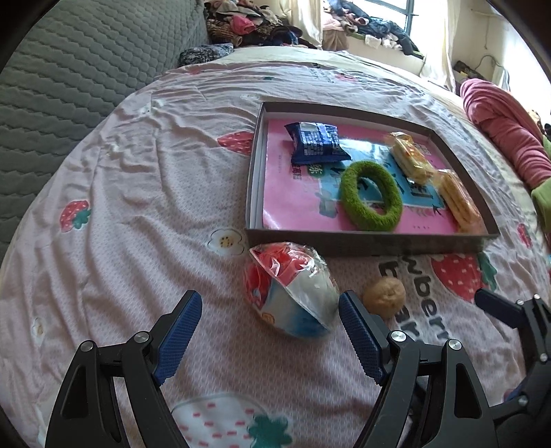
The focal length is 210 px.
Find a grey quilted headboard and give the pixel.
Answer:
[69,69]

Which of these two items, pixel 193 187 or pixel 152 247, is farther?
pixel 193 187

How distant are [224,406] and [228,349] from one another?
0.040m

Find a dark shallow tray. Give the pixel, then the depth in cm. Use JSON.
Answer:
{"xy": [372, 241], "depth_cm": 15.3}

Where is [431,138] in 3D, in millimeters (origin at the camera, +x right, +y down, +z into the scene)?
(284, -175, 269)

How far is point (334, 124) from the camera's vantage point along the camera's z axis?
0.283 meters

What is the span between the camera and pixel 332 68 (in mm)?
518

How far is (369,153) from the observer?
0.814ft

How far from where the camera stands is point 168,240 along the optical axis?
17.2cm

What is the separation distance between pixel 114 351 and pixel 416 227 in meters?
0.254

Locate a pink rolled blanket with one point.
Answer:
(502,127)

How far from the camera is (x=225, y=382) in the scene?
11.0cm

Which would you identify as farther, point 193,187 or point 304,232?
point 193,187

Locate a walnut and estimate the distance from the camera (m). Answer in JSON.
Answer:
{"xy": [384, 297], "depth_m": 0.134}

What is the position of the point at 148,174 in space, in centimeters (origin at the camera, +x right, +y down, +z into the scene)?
(-15.3, -7.7, 22.4)

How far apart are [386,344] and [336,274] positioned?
9.6 centimetres

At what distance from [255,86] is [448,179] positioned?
0.394 meters

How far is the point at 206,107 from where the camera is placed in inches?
12.56

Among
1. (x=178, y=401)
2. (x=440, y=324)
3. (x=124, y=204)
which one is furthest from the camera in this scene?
(x=124, y=204)

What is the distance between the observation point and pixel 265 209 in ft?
0.626

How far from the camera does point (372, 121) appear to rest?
278mm
